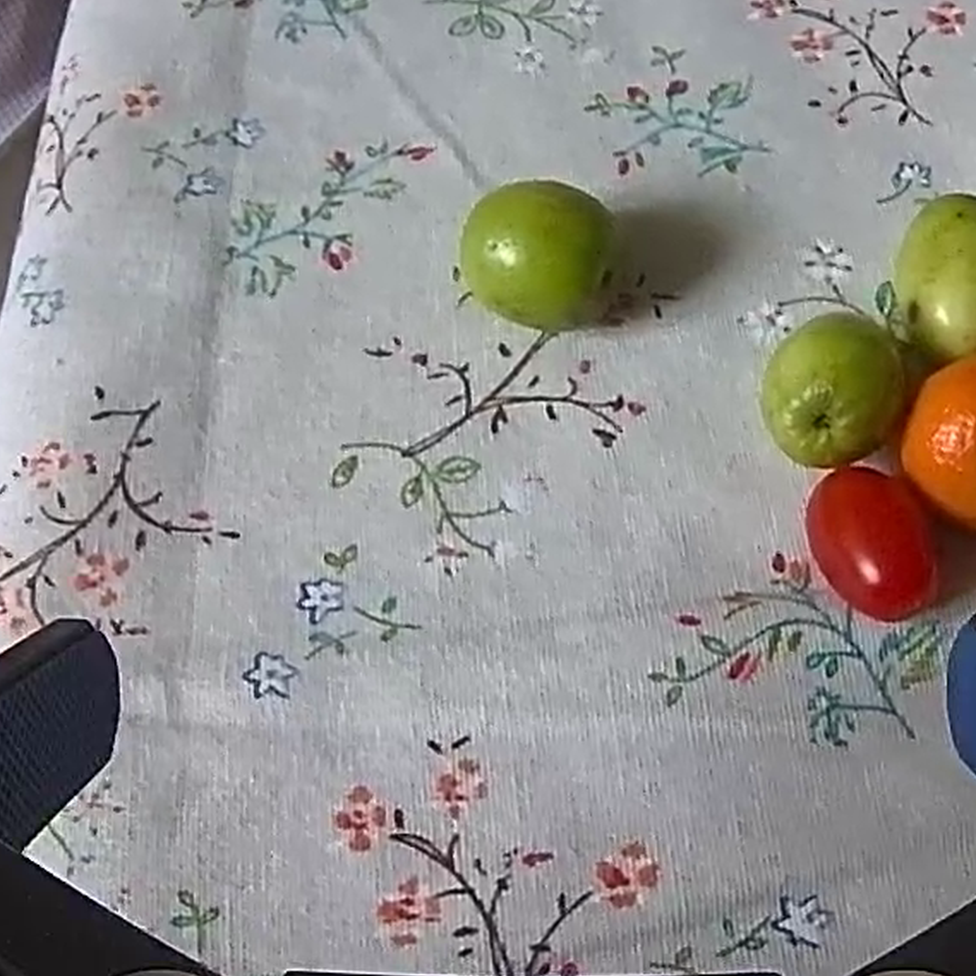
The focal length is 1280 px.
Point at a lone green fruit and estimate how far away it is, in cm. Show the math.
Position in the image: (536, 253)
Opposite edges: (461, 232), (615, 274)
Size in pixels = √((615 - 461)² + (274 - 232)²) = 160 px
Actual size ≈ 3.1 cm
Distance from the camera = focal length × actual size / size in pixels = 1280 × 3.1 / 160 = 24.8 cm
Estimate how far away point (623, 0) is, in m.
0.32
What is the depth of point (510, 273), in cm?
24.5
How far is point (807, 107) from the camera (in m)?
0.29
